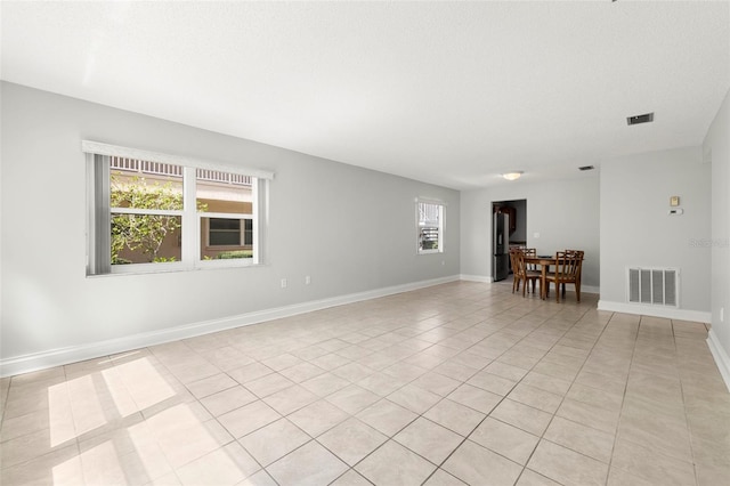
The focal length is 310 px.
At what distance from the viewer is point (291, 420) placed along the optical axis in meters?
2.00

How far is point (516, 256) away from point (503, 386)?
4773 mm

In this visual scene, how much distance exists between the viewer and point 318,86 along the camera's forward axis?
2.71 metres

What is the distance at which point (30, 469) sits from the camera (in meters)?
1.58

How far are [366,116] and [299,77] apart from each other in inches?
39.8

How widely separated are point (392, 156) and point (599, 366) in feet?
12.3

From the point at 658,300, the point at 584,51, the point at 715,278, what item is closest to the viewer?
the point at 584,51

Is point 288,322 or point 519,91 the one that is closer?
point 519,91

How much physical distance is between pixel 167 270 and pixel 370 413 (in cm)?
286

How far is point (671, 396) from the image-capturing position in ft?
7.48

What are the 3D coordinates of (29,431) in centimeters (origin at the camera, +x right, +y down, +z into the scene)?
(-205, 115, 189)

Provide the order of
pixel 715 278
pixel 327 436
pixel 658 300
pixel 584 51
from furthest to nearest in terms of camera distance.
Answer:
pixel 658 300 → pixel 715 278 → pixel 584 51 → pixel 327 436

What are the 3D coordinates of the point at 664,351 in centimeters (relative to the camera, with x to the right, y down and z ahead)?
(306, 111, 316)

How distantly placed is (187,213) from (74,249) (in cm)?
108

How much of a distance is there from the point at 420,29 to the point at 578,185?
6.42m

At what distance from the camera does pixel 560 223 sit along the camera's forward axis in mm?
6980

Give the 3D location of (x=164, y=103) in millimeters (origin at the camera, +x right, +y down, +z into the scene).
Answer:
(-1979, -1382, 3061)

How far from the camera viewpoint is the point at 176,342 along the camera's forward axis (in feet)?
11.3

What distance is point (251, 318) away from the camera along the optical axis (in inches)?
165

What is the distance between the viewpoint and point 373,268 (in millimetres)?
5988

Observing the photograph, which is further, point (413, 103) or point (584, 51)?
point (413, 103)

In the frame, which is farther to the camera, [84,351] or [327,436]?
[84,351]

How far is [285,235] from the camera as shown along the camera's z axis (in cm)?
460
